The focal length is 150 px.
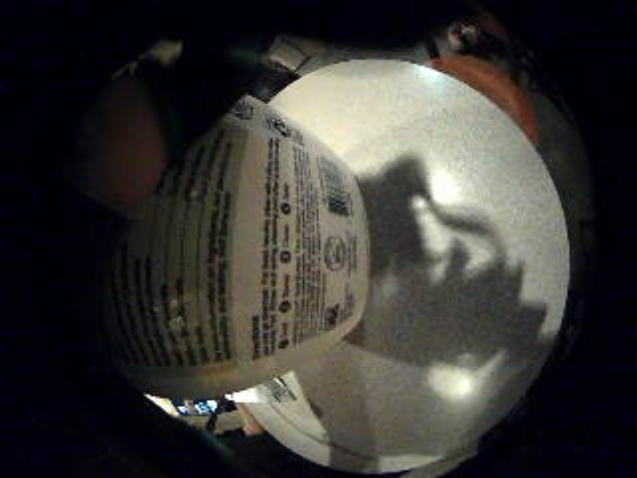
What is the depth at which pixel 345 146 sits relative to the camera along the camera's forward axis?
0.277 feet

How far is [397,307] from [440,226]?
0.040m

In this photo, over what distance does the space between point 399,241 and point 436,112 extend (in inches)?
2.66

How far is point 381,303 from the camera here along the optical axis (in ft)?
0.208

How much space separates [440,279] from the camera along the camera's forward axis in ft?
0.159

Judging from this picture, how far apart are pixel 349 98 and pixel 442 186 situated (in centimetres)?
8.5

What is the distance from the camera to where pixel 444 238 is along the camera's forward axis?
0.049 m

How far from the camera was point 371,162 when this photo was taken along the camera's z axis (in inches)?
2.88

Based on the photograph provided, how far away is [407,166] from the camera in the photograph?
0.060m

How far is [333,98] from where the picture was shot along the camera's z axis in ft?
0.293

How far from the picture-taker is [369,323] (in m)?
0.066

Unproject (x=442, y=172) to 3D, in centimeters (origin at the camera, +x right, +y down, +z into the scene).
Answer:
(5.0, -2.4, 4.9)

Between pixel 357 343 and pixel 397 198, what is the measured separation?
78mm

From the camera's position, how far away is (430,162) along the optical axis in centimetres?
5.3

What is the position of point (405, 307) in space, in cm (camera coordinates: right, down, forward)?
(3.6, 3.4, 5.7)

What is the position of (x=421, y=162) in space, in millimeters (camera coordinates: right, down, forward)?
(43, -30, 56)

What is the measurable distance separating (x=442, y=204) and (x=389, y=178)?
2.7cm

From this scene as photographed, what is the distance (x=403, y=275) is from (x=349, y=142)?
0.079 metres
